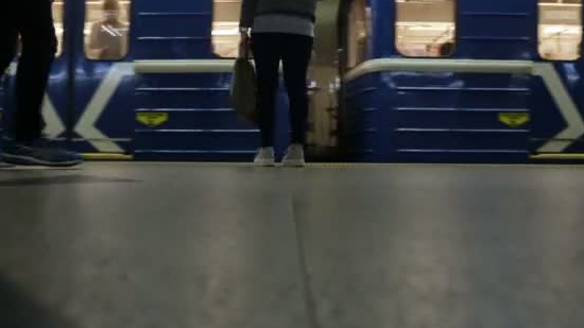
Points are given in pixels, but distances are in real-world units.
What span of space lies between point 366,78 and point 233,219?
4.21 meters

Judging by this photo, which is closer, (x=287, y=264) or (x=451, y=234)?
(x=287, y=264)

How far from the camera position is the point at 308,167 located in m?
4.63

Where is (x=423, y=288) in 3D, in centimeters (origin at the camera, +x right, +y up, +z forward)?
(22, -21, 132)

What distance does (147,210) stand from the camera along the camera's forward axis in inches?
86.8

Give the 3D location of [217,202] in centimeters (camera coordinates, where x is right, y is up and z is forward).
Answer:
(-24, -12, 245)

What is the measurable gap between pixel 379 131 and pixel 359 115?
1.71ft

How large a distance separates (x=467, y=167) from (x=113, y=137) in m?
2.82

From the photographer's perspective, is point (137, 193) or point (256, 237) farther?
point (137, 193)

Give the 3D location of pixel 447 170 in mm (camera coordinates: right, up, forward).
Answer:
(886, -36, 4412)

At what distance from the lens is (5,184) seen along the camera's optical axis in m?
2.92

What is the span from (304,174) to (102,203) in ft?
5.44

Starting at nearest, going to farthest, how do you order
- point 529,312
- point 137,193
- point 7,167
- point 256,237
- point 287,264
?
point 529,312 → point 287,264 → point 256,237 → point 137,193 → point 7,167

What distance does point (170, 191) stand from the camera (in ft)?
9.11

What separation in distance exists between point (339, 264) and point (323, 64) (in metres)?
8.26

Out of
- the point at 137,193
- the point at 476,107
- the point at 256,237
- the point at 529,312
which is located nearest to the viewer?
the point at 529,312

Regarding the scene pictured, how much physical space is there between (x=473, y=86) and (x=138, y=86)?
2.60m

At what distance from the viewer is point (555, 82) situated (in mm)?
6073

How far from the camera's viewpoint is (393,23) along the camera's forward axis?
19.6 feet

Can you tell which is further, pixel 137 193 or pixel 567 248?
pixel 137 193

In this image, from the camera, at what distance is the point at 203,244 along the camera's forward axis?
1673 millimetres

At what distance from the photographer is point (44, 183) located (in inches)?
119

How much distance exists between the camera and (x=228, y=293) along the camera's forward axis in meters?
1.27
